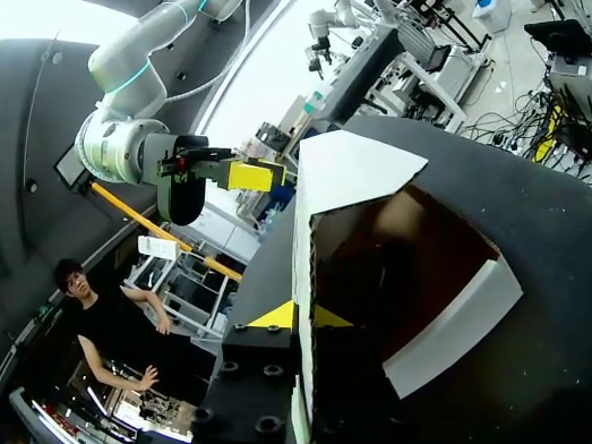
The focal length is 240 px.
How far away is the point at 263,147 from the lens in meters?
4.720

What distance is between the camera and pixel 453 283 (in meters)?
0.112

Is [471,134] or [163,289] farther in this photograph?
[163,289]

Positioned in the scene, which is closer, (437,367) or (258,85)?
(437,367)

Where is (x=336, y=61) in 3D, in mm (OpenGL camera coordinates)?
(736, 2954, -3657)

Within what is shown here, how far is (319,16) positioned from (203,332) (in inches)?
134.61

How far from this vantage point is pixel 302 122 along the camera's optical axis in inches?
167.57

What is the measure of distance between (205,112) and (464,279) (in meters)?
5.071

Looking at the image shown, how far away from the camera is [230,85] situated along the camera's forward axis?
4.174 metres

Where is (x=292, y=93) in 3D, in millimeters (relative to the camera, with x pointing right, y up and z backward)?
(-79, 2522, -4226)

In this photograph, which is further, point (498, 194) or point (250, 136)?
point (250, 136)

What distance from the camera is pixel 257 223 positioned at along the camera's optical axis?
4.892 meters

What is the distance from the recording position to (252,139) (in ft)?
15.314

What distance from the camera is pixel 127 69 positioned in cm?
25.0

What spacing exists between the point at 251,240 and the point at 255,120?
2422 millimetres

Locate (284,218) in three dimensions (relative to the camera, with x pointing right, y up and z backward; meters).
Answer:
(-0.032, 0.011, -0.678)

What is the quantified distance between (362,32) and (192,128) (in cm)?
375.4

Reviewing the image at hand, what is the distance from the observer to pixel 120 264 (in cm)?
364.0

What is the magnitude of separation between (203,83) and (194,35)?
1051 mm

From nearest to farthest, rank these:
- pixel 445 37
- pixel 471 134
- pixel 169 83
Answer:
pixel 471 134, pixel 445 37, pixel 169 83

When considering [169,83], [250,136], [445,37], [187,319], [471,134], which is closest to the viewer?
[471,134]

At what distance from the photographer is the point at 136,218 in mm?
1009

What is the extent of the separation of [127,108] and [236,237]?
4282mm
